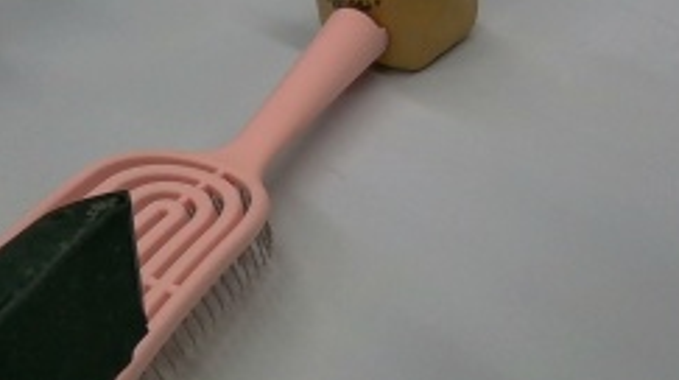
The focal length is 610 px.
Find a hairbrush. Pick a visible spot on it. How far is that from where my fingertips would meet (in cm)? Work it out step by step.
Where the fingertips would meet: pixel (410, 211), depth ≈ 11.2 cm
Hairbrush: pixel (196, 191), depth ≈ 21.5 cm
Forward = object depth − fingertip depth = 21.5 − 11.2 = 10.3 cm
Right of the fingertips ≈ -6.7 cm
Down from the fingertips ≈ -0.1 cm
Total distance = √(forward² + right² + down²) = √(10.3² + (-6.7)² + (-0.1)²) = 12.3 cm
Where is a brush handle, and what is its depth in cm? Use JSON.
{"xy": [347, 43], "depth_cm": 27.5}
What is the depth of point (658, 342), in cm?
18.5
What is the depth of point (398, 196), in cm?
24.3
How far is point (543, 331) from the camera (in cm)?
19.3
